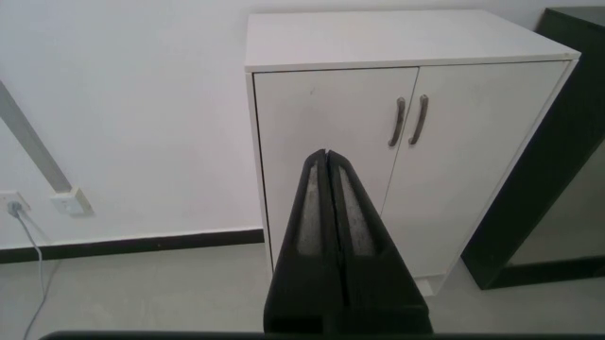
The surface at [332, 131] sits 47.2 centimetres from the camera.
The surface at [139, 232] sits 95.4 centimetres from the camera.
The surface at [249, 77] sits 39.0 centimetres from the camera.
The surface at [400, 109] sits 45.8 centimetres from the camera.
